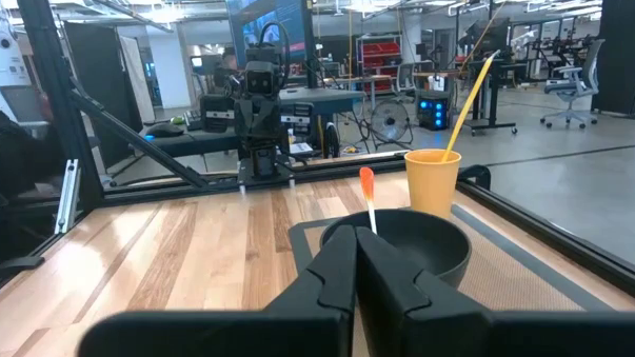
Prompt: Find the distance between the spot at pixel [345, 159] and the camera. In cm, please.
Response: The camera is 86.1 centimeters from the spot at pixel [345, 159].

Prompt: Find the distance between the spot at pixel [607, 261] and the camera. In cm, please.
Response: The camera is 37.8 centimeters from the spot at pixel [607, 261].

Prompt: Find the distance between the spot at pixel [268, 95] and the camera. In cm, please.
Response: The camera is 58.4 centimeters from the spot at pixel [268, 95].

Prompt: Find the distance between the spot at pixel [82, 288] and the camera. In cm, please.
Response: The camera is 43.8 centimeters from the spot at pixel [82, 288].

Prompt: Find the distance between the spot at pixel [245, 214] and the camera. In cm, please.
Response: The camera is 62.2 centimeters from the spot at pixel [245, 214].

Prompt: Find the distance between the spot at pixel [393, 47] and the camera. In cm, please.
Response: The camera is 485.2 centimeters from the spot at pixel [393, 47].

